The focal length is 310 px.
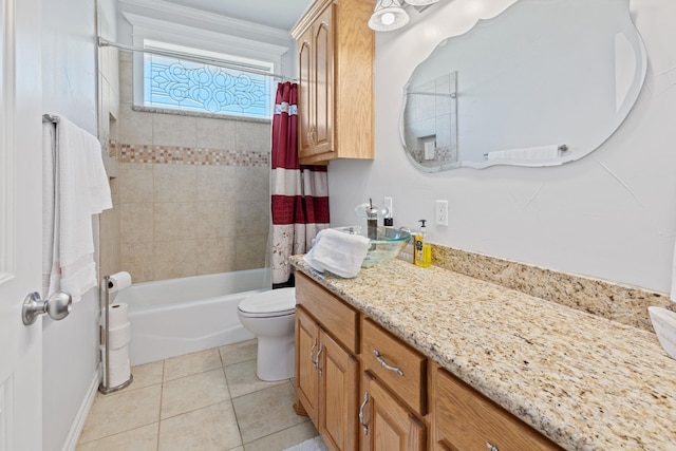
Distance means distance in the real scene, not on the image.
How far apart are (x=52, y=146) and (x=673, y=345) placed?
1.81 metres

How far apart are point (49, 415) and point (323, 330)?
107cm

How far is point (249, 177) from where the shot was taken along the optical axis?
308 centimetres

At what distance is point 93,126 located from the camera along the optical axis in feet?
5.74

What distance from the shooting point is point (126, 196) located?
2605 mm

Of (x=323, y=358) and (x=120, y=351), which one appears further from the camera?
(x=120, y=351)

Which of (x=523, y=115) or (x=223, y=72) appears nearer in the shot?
(x=523, y=115)

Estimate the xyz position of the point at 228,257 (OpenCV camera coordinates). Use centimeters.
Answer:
(-106, 31, 304)

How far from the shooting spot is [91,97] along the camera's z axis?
1734 mm

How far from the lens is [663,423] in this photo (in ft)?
1.51

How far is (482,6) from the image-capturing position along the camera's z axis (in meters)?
1.23

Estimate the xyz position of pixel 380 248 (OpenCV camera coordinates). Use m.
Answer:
(0.19, 0.10, 1.38)

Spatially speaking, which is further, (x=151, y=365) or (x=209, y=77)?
(x=209, y=77)

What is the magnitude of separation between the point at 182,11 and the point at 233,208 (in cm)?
170

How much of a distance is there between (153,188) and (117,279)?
1079mm

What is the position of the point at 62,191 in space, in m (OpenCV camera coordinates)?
(-0.93, -0.11, 1.06)

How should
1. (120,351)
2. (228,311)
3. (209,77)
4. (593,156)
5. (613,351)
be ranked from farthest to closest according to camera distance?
(209,77) → (228,311) → (120,351) → (593,156) → (613,351)

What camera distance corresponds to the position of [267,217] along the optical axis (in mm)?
3166

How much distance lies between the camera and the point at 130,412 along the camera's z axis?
1653mm

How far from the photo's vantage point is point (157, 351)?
7.07 ft

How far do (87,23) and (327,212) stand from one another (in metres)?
1.81

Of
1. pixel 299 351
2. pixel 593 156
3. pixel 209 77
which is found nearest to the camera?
pixel 593 156

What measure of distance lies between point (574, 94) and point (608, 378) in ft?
2.64
